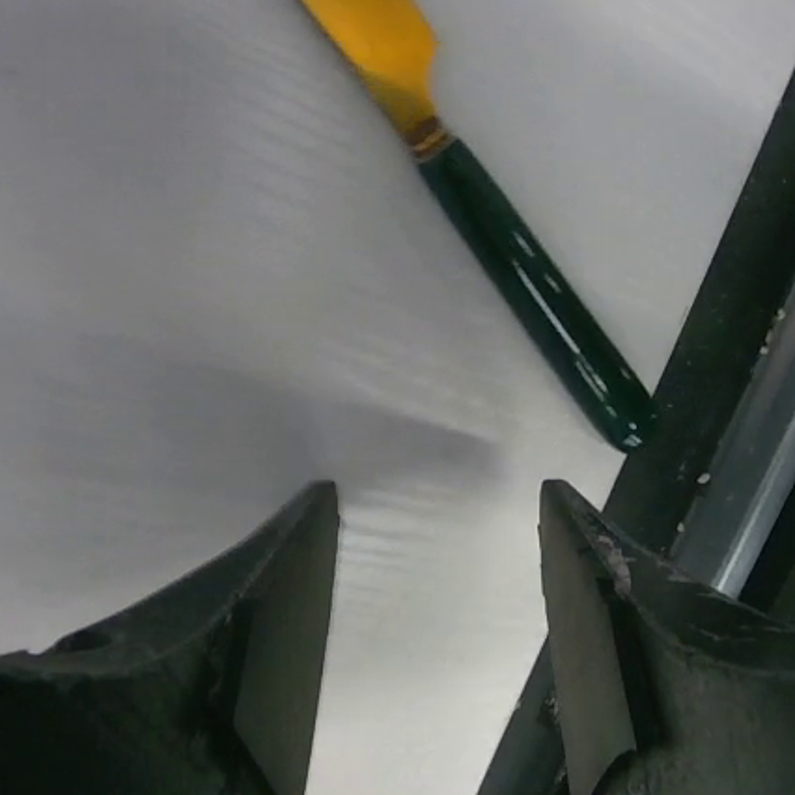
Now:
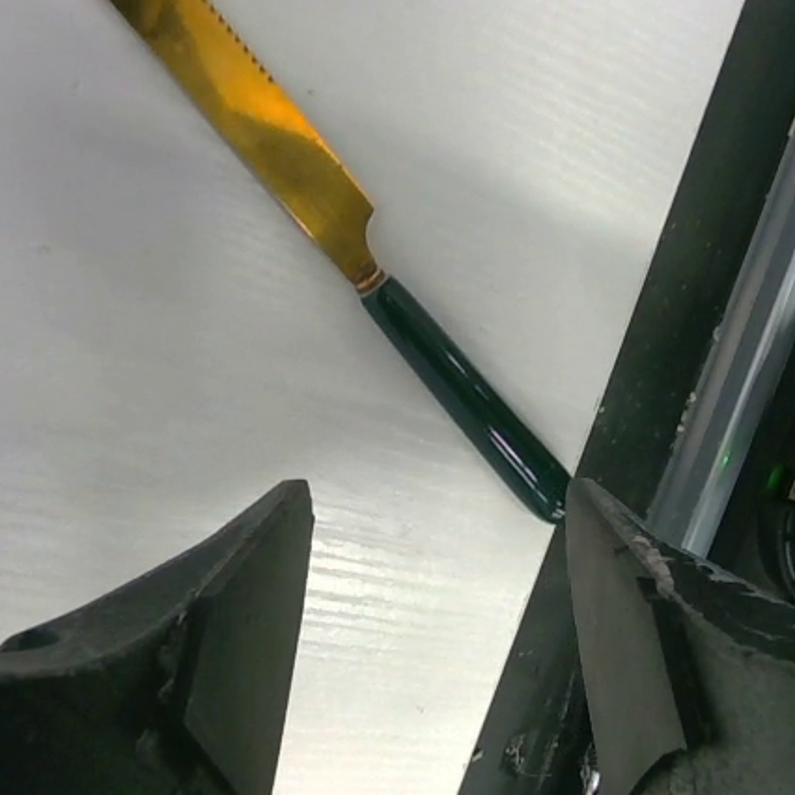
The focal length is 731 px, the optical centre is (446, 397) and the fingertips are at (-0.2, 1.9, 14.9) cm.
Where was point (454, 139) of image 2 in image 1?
out of view
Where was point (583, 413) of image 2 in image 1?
[667, 323]
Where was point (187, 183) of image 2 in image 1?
out of view
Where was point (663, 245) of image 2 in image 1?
[773, 129]
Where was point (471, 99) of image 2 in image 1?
out of view
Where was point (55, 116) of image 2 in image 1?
out of view
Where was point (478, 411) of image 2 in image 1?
[548, 313]
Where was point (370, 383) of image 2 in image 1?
[427, 274]
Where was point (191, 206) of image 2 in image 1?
[208, 29]
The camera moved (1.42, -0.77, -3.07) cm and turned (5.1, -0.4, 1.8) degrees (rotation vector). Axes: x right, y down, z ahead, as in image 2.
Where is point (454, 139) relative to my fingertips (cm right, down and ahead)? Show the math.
In image 1: out of view, so can't triangulate
Depth by eye ≈ 16.8 cm
Right of the camera = (x − centre x) × depth ÷ focal length = (454 − 446) × 16.8 ÷ 731 = 0.2 cm
Down from the camera = (y − centre y) × depth ÷ focal length = (139 − 397) × 16.8 ÷ 731 = -5.9 cm
Offset = (right, down, depth) − fingertips = (0.2, -5.9, 16.8) − (-0.2, 1.9, 14.9) = (0.4, -7.8, 1.9) cm
Between the fingers? no
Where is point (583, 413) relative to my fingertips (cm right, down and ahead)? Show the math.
In image 1: (667, 323)
Lens distortion: small
With the camera's turn undone = (667, 323) rotated by (-5.1, 0.4, -1.8) degrees = (670, 381)
Shift in x = 670 − 583 = 87 px
Pixels from centre = 670 − 446 = 224 px
Depth = (focal length × move right − pixels from centre × move ahead) ÷ shift = (731 × 1.42 − 224 × (-3.07)) ÷ 87 = (1038.02 − (-687.68)) ÷ 87 = 1725.7 ÷ 87 = 19.8 cm
Right of the camera = (x − centre x) × depth ÷ focal length = (583 − 446) × 19.8 ÷ 731 = 3.7 cm
Down from the camera = (y − centre y) × depth ÷ focal length = (413 − 397) × 19.8 ÷ 731 = 0.4 cm
Offset = (right, down, depth) − fingertips = (3.7, 0.4, 19.8) − (-0.2, 1.9, 14.9) = (3.9, -1.5, 4.9) cm
Between the fingers? no
